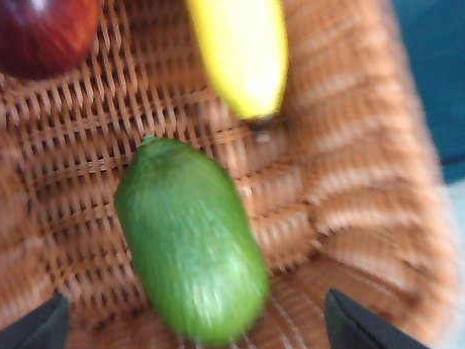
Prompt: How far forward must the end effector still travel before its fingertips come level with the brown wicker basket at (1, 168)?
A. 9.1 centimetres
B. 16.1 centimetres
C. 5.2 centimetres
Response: A

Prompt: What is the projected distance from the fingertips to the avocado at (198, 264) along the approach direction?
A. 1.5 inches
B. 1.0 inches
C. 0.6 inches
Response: A

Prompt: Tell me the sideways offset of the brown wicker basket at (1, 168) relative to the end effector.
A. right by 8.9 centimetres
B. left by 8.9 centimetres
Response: B

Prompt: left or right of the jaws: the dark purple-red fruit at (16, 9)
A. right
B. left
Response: B

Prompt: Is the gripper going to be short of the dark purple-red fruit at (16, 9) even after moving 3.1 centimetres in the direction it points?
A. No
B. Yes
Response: B

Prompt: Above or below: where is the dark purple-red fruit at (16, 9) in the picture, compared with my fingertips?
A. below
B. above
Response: B

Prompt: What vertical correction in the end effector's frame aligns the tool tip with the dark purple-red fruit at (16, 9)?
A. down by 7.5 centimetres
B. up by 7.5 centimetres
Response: B

